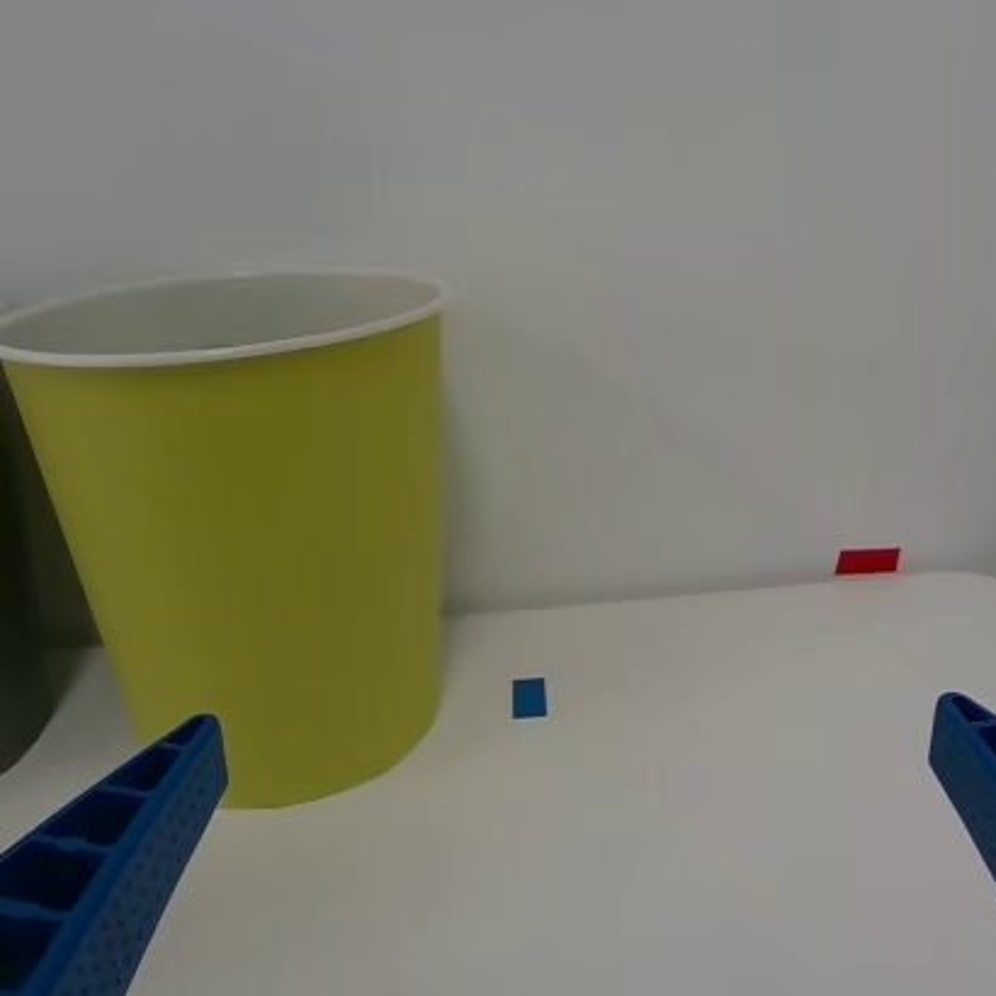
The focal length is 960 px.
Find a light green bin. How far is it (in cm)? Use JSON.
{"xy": [256, 528], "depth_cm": 40.0}
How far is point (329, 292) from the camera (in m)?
0.533
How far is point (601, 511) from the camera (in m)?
0.627
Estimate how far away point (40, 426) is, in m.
0.391
